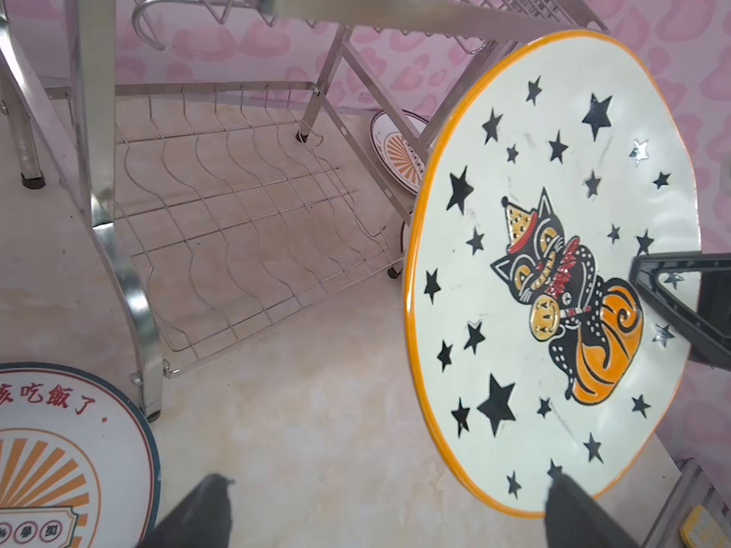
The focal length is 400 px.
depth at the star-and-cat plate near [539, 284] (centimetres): 20.1
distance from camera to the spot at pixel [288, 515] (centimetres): 33.7
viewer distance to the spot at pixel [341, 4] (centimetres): 11.2
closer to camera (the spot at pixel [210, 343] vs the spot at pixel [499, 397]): spot at pixel [499, 397]
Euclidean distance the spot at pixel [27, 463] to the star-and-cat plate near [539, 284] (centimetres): 34.4
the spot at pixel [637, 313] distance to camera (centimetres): 23.4
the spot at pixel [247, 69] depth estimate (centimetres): 55.8
